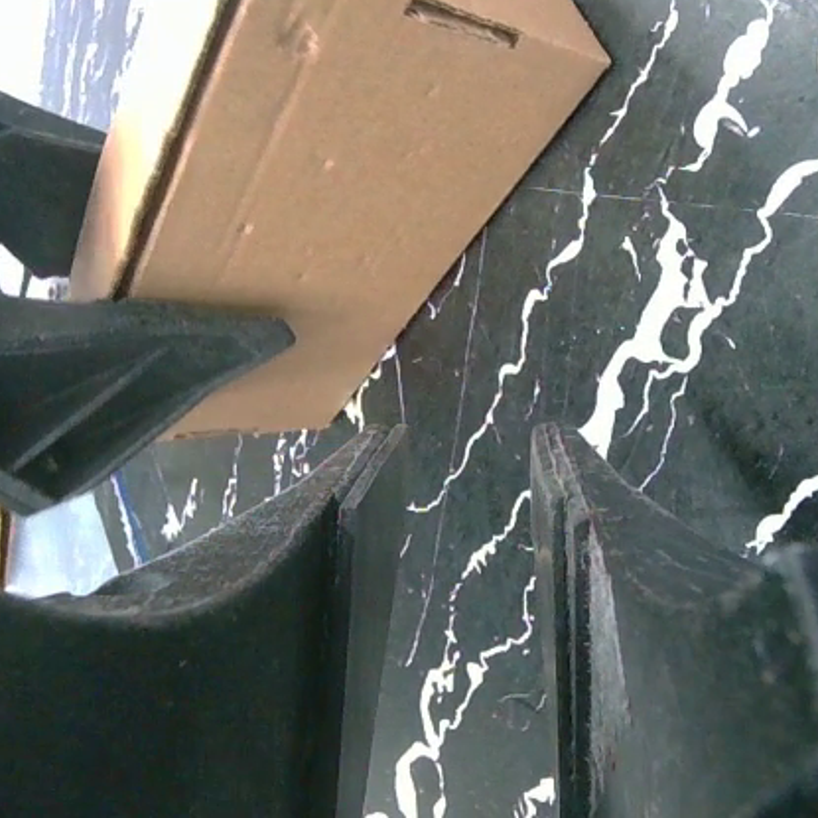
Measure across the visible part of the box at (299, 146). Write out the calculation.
True span ≈ 10.2 cm
Edges: (144, 26), (450, 263)
Span in the image = √((450 - 144)² + (263 - 26)²) = 387 px
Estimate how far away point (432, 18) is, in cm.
16.5
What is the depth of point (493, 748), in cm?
23.9
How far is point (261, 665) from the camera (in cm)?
6.7
